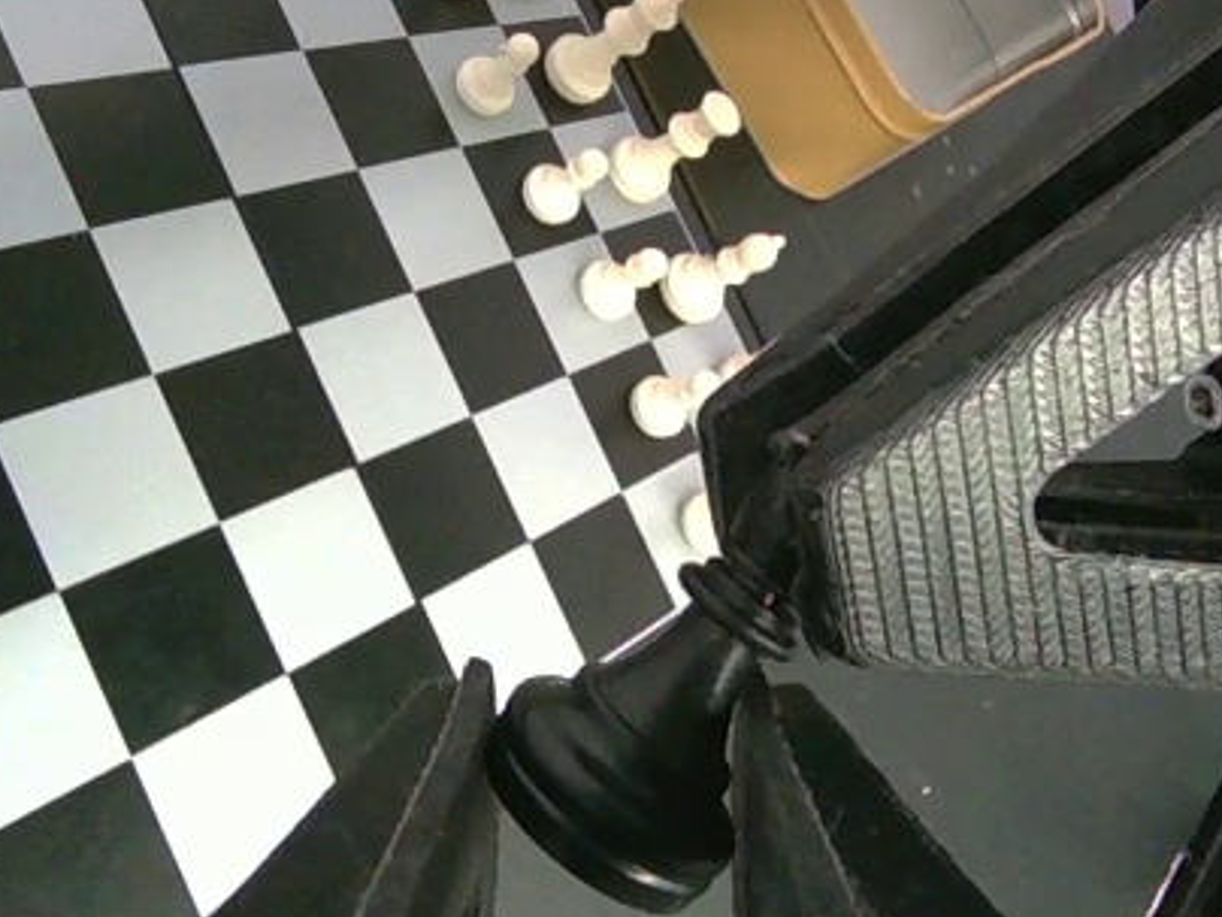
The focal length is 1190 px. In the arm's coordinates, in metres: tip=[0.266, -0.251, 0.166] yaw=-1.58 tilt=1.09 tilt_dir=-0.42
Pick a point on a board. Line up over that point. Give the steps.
Board: at (179, 410)
Spot straight below the gripper: (621, 744)
Offset right in the image ≈ -0.004 m
Offset up in the image ≈ 0.080 m
Image right, in the arm's axes = (cos(yaw), sin(yaw)) = (cos(-1.58), sin(-1.58)) = (-0.009, -1.000)
Image up, in the arm's axes = (-sin(yaw), cos(yaw)) = (1.000, -0.009)
Move = offset right · image right + offset up · image up = -0.004 · (-0.009, -1.000) + 0.080 · (1.000, -0.009) = (0.080, 0.003) m
Goal = tip + move = (0.266, -0.251) + (0.080, 0.003) = (0.346, -0.248) m
Length of the move = √(0.080² + 0.003²) = 0.080 m
Lined up already (within 0.02 m)? 0.080 ≥ 0.02, so no
